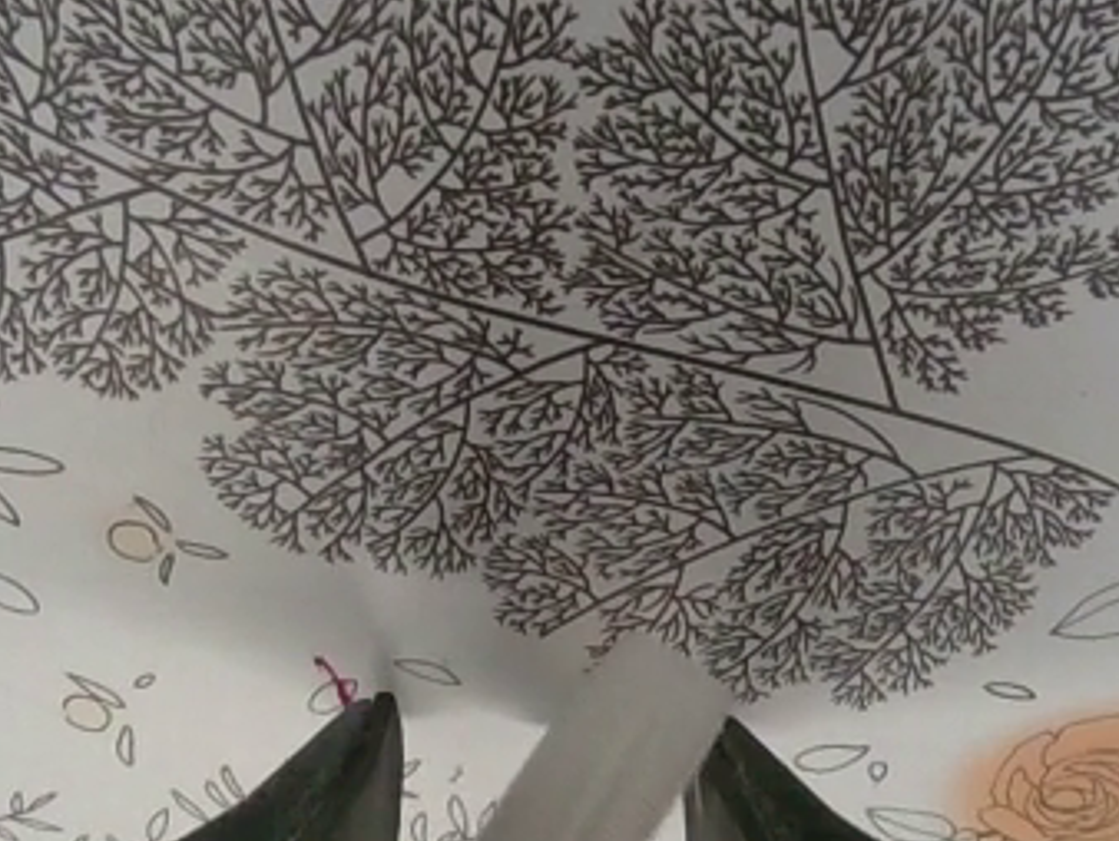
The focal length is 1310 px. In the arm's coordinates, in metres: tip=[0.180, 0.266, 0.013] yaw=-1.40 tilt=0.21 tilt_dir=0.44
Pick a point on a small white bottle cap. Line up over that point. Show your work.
Small white bottle cap: at (584, 789)
Going straight down, the gripper lands at: (540, 735)
Error right in the image ≈ 0.006 m
Error up in the image ≈ 0.006 m (as if seen from straight overhead; perspective puts the point's pixel below the landing spot)
Image right, in the arm's axes = (cos(yaw), sin(yaw)) = (cos(-1.40), sin(-1.40)) = (0.170, -0.985)
Image up, in the arm's axes = (-sin(yaw), cos(yaw)) = (0.985, 0.170)
Move = error right · image right + error up · image up = 0.006 · (0.170, -0.985) + 0.006 · (0.985, 0.170) = (0.007, -0.005) m
New position = tip + move = (0.180, 0.266) + (0.007, -0.005) = (0.187, 0.261) m
Length of the move = √(0.007² + (-0.005)²) = 0.009 m
Lined up before the move (within 0.02 m)? 0.009 < 0.02, so yes
